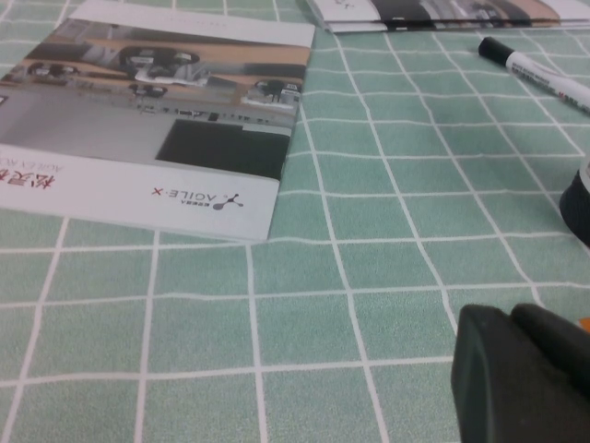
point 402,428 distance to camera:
229 millimeters.
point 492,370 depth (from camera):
84 millimeters.
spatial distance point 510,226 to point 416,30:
279 millimeters.
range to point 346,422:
229 millimeters.
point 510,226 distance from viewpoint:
333 millimeters.
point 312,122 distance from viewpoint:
401 millimeters.
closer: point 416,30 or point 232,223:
Point 232,223.
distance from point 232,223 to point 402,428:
142 millimeters.
